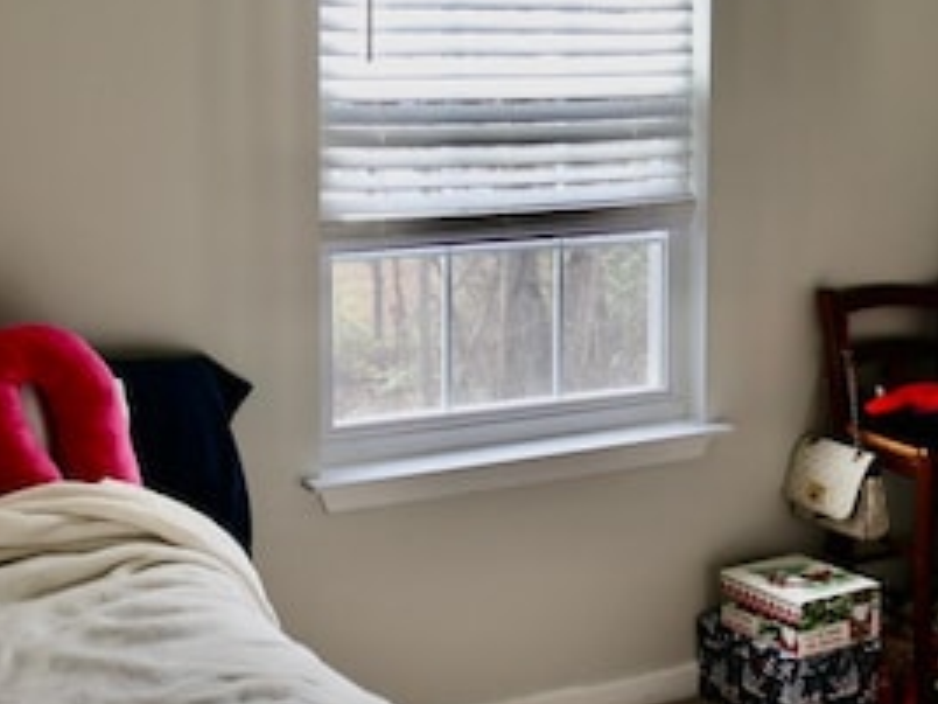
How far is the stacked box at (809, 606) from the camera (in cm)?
396.3
